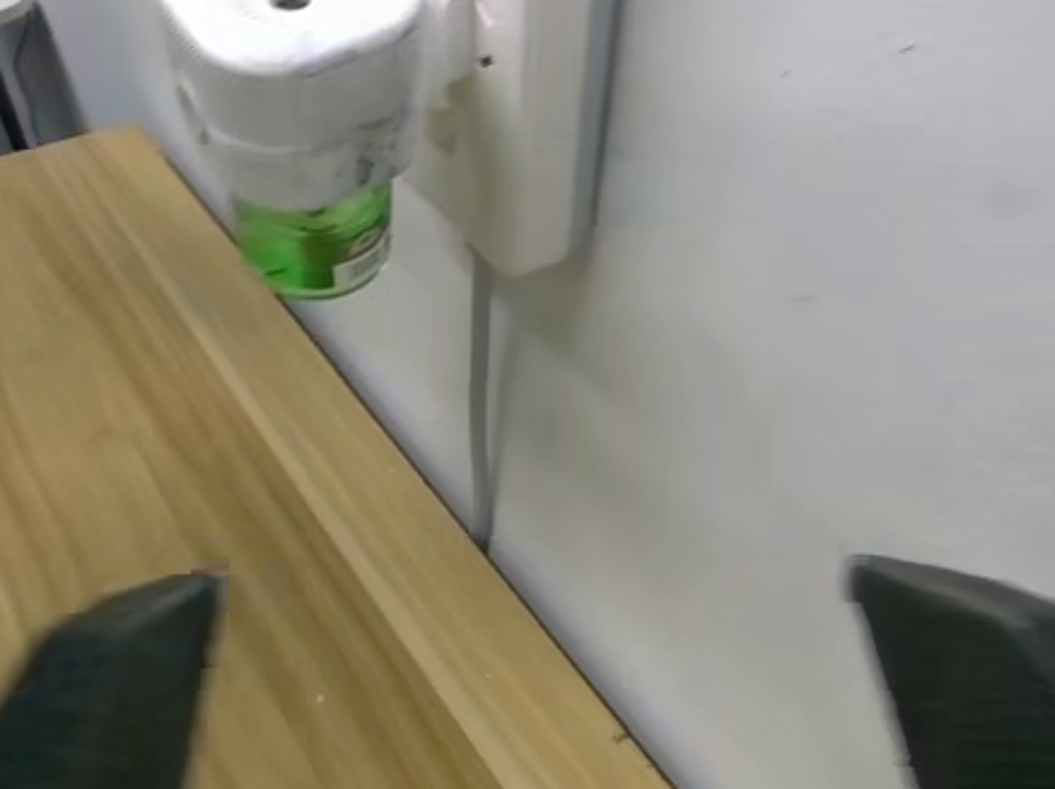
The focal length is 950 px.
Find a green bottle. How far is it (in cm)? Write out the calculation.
Location: (324, 254)
Edge pixels: (246, 252), (390, 237)
Size in the image = sqrt((390 - 246)^2 + (252 - 237)^2) = 145 px
True size ≈ 3.7 cm
Depth = focal length * true size / size in the image = 950 * 3.7 / 145 = 24.2 cm
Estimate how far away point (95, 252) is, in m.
0.56
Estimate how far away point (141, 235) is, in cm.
57.4
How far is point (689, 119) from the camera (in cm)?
23.5
